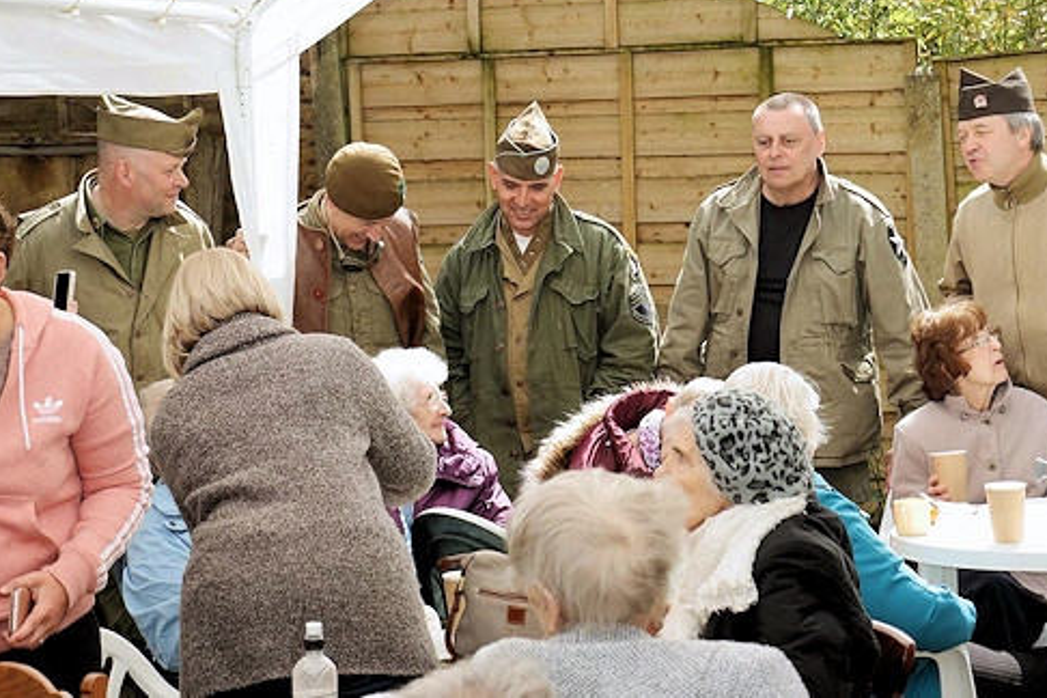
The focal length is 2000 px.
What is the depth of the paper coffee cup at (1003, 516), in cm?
457.8
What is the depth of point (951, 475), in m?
5.234
